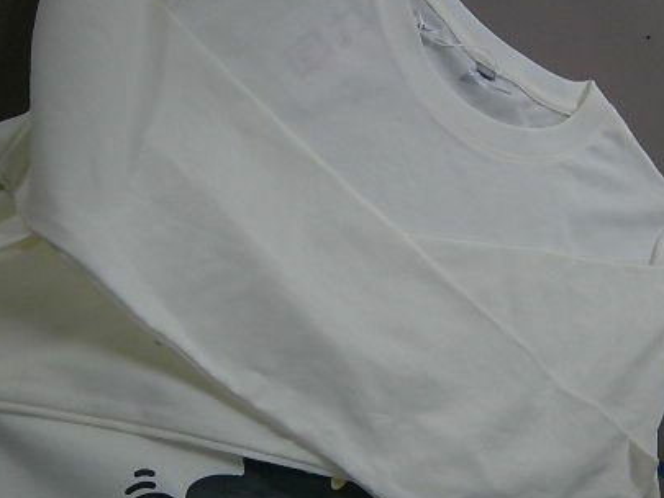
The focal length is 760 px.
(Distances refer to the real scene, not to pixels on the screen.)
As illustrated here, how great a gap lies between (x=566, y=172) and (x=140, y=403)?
0.32 meters

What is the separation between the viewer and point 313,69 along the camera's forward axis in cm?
43.8

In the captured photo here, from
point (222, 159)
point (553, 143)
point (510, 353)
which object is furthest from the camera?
point (553, 143)

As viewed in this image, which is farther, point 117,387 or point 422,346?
point 422,346

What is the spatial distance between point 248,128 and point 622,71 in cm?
31.6

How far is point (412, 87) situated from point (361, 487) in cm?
23.7

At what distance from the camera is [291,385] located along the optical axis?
1.271 feet

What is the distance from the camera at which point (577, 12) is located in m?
0.56

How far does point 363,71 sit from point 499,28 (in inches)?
4.83

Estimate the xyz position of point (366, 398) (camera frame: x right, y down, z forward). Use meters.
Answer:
(0.018, 0.080, 0.405)

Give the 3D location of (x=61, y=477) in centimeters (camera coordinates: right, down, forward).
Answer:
(-11.5, 9.7, 33.5)

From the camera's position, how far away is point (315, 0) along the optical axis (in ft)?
1.47

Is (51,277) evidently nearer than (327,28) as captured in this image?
Yes

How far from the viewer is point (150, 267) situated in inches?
14.48

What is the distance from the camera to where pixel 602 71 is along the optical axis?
55.7 cm

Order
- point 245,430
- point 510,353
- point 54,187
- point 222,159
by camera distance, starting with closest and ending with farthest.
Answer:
point 54,187, point 245,430, point 222,159, point 510,353

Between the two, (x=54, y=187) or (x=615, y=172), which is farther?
(x=615, y=172)

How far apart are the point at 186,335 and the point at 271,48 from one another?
0.17 metres

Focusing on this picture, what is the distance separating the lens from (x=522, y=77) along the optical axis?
20.28 inches

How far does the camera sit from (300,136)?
0.42m

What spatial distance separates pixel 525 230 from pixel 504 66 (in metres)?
0.11

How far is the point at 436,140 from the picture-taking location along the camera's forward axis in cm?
46.9

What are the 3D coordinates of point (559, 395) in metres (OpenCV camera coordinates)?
(0.143, 0.093, 0.472)
